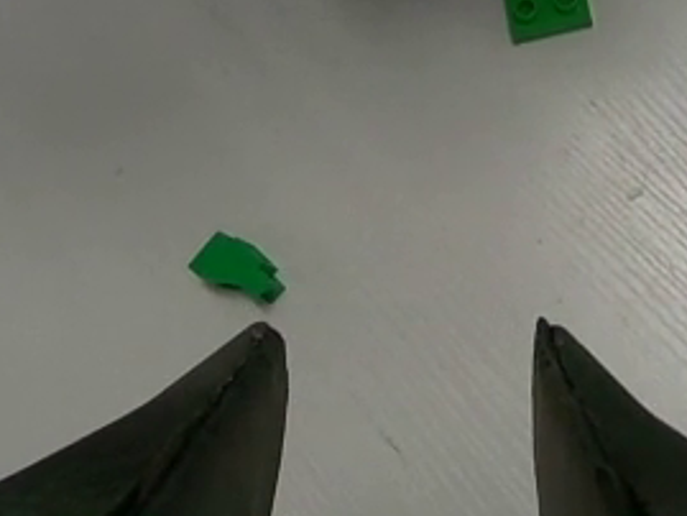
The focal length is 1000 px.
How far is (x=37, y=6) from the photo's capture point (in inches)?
18.95

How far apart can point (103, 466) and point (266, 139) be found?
1.099ft

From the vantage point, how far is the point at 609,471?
0.292 feet

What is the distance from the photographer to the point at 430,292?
1.253 feet

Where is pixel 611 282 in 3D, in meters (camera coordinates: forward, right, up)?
(0.358, 0.098, -0.009)

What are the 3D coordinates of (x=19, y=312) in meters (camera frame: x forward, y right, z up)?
(0.445, -0.138, -0.023)

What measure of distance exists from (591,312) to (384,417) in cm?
8.7

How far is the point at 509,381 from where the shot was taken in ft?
1.194

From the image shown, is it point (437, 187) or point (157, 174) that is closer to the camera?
point (437, 187)

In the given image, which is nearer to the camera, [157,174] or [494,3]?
[494,3]

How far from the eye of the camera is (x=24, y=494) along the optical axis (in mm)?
88

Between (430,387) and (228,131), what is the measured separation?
0.141m

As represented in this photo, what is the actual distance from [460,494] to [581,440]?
272 mm

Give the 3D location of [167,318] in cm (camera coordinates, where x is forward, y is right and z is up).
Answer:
(41.9, -7.1, -2.4)

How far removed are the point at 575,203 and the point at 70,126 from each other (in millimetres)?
229

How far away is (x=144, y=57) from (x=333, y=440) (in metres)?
0.192

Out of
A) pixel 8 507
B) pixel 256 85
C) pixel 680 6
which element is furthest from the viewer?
pixel 256 85

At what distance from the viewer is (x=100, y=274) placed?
435 millimetres

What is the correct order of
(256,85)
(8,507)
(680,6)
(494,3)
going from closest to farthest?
(8,507) < (680,6) < (494,3) < (256,85)

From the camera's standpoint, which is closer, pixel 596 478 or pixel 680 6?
pixel 596 478

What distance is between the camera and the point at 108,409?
0.419m

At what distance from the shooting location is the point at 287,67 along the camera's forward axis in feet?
1.400

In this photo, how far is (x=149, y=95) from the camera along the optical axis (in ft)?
1.468
